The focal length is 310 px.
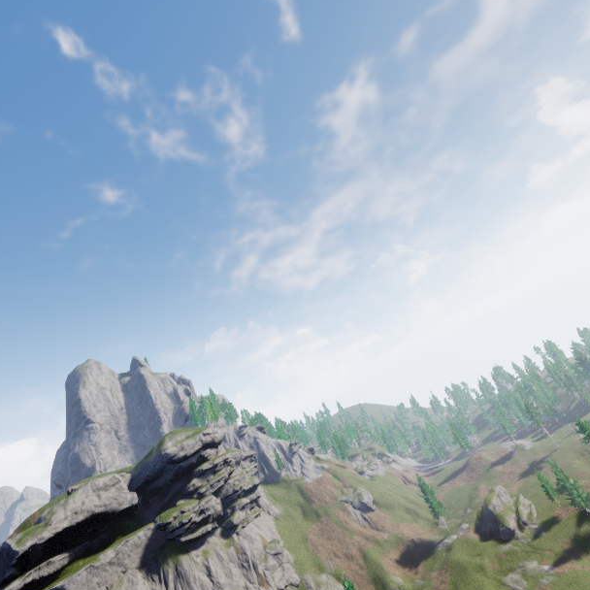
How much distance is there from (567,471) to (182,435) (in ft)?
304

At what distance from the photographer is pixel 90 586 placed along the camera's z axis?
2112 inches

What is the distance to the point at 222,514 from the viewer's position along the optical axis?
238 ft

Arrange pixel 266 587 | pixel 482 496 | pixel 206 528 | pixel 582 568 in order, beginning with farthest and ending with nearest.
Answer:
pixel 482 496
pixel 206 528
pixel 266 587
pixel 582 568

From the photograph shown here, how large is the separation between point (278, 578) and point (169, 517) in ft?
84.6

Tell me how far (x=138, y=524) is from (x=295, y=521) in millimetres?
37395

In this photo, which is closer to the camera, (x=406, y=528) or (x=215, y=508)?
(x=215, y=508)

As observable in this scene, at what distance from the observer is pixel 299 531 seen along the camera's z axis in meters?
77.3

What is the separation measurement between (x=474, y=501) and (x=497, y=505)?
47.2 ft

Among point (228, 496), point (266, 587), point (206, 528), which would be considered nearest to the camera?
point (266, 587)

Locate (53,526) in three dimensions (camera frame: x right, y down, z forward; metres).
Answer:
(-44.95, 43.60, 56.96)

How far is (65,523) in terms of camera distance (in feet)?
188

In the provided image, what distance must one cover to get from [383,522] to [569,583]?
135 feet

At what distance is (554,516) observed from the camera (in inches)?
2426

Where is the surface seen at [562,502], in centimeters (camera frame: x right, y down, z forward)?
(5421, 4282, 6459)

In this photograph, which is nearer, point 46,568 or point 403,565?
point 46,568

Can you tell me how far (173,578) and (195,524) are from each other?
29.0ft

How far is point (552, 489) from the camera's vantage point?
6364 cm

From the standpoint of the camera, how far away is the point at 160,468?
70064 mm

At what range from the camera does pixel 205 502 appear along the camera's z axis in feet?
225

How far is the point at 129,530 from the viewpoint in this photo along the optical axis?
64.5 m

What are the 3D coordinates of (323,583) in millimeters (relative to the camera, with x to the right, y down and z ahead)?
(5806, 61051, 65392)

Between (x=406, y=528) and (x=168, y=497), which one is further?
(x=406, y=528)
